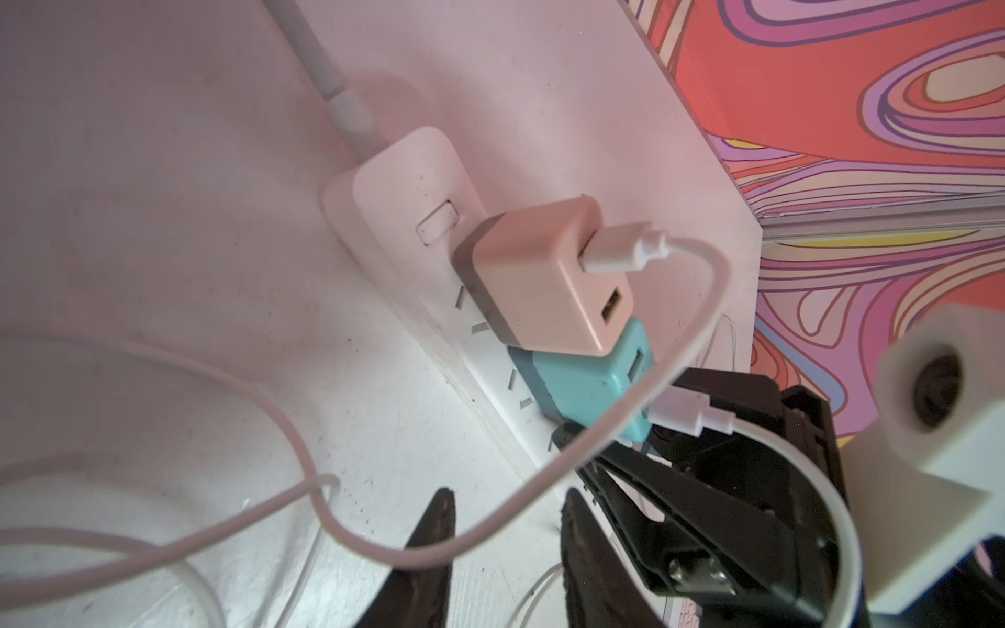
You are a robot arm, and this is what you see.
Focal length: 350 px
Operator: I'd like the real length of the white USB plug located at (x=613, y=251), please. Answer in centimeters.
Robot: 2.0
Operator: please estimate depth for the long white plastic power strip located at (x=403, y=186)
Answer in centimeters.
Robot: 10.5
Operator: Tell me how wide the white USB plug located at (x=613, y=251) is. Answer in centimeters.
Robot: 1.1
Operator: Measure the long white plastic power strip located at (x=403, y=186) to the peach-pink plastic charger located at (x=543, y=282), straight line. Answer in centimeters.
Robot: 5.0
